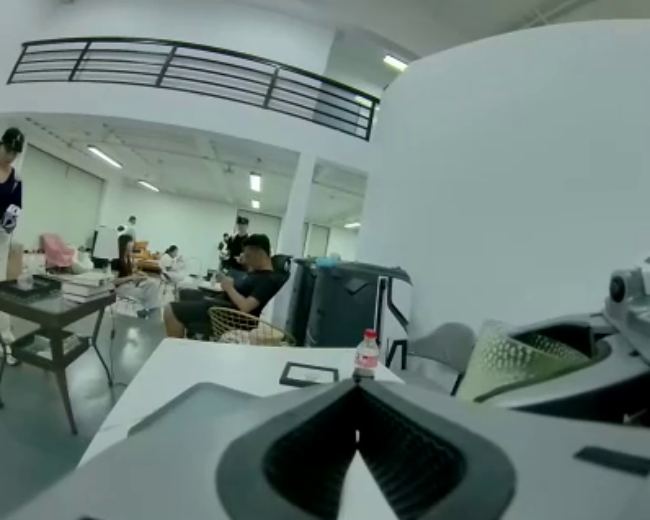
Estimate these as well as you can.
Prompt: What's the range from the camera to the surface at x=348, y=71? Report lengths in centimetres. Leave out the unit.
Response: 376.1

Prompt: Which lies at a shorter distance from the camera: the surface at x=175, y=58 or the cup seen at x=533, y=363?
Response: cup seen at x=533, y=363

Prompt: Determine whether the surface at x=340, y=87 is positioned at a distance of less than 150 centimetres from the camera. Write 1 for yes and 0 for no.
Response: 0

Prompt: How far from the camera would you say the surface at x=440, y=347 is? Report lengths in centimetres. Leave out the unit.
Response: 138.0

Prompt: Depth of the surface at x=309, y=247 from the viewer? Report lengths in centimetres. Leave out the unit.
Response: 659.4

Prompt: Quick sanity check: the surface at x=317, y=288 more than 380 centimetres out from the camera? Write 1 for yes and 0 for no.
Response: 0

